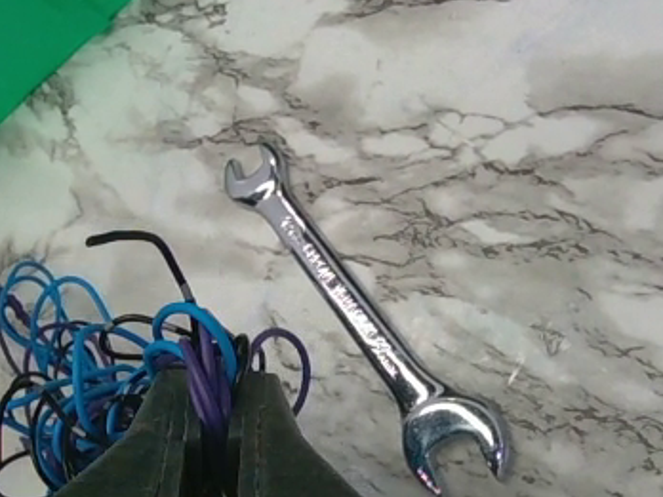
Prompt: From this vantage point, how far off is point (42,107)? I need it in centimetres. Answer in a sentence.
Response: The distance from the camera to point (42,107) is 36.4 centimetres.

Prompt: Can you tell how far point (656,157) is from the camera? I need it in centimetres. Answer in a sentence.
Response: In camera coordinates, point (656,157) has a depth of 21.7 centimetres.

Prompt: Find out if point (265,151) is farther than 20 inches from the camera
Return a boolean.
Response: false

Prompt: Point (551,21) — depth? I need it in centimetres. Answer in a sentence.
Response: Measured from the camera, point (551,21) is 24.7 centimetres away.

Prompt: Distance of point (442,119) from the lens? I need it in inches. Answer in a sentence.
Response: The camera is separated from point (442,119) by 10.0 inches.

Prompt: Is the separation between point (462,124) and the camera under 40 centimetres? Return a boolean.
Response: true

